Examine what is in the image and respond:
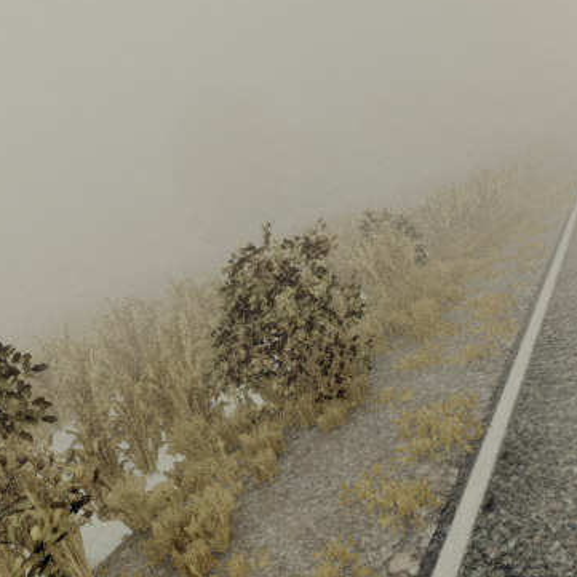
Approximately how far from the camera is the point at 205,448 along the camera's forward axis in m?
6.75

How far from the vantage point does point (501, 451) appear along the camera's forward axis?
4.76 m

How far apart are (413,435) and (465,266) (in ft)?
24.6

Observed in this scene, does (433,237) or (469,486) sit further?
(433,237)

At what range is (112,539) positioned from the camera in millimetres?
6402

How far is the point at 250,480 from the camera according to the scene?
5.96 metres

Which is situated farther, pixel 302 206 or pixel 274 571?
pixel 302 206

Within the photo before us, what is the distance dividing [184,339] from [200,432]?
2.80m

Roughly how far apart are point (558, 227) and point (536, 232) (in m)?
0.55

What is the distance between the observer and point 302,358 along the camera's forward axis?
280 inches

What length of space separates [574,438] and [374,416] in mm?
2443

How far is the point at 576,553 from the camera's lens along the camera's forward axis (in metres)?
3.41

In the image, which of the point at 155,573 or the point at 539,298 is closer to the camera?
the point at 155,573

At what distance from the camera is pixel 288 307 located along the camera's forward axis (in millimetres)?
6528

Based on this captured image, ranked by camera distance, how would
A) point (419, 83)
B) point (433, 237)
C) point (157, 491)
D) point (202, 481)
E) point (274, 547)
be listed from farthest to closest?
point (419, 83) → point (433, 237) → point (202, 481) → point (157, 491) → point (274, 547)

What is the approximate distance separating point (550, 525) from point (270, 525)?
242 centimetres

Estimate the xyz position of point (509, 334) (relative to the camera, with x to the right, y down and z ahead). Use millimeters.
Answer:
(3214, 640, 7771)

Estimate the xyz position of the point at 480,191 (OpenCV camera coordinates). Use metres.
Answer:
(6.48, -3.39, 17.54)

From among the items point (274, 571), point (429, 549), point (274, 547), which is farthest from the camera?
point (274, 547)

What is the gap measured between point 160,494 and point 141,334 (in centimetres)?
697

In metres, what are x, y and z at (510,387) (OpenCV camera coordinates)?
(2.43, 1.06, 5.88)

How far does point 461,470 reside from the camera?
16.0ft
